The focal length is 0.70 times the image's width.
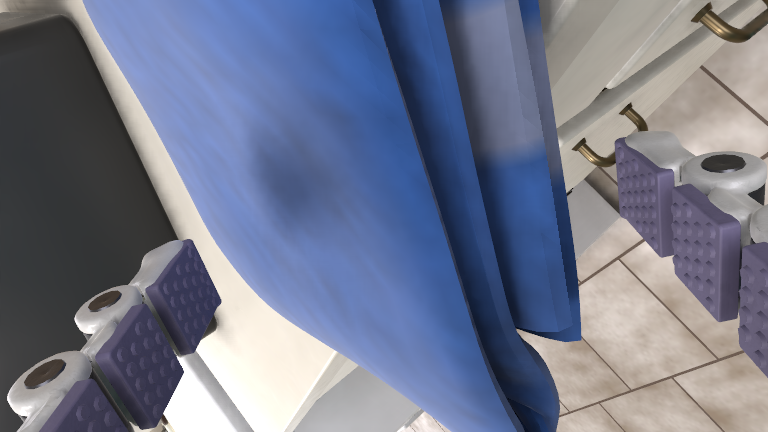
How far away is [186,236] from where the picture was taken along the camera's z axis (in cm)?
49.1

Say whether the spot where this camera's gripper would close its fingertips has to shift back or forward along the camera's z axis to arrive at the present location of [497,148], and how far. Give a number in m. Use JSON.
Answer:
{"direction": "back", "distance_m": 0.021}

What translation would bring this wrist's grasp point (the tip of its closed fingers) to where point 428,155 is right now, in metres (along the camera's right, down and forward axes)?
(0.005, -0.017, -0.024)

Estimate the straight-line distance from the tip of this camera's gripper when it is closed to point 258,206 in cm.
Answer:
5.8

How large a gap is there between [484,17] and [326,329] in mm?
119

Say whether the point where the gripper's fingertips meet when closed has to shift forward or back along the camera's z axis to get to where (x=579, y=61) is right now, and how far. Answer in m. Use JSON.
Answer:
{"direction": "forward", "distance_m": 0.078}

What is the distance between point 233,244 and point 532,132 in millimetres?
139

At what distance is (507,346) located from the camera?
152 millimetres

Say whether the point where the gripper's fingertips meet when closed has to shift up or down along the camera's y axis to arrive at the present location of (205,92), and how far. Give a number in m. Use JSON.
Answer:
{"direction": "up", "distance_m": 0.039}

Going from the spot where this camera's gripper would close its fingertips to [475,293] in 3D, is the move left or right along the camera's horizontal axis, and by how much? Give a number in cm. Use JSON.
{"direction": "right", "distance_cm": 1.9}

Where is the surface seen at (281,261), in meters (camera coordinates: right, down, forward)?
(-0.036, 0.016, 0.191)

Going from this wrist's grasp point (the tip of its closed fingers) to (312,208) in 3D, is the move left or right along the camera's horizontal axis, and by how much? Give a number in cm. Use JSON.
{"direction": "left", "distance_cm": 2.5}

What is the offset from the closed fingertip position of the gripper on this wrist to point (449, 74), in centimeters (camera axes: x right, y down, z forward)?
(0.9, -3.3, -3.4)

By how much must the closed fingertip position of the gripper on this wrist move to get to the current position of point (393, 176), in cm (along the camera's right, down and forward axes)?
(-0.3, -1.1, -3.2)

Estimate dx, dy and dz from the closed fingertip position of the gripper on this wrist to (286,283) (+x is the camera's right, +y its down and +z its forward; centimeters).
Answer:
(-4.0, 2.1, 4.7)

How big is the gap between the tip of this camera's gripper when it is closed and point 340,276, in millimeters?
26

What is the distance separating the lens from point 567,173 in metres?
0.679

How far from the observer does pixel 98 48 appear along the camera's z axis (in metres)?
0.406

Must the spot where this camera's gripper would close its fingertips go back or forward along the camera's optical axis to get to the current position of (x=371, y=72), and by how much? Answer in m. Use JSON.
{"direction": "back", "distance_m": 0.043}

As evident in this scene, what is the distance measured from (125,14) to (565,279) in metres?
0.148
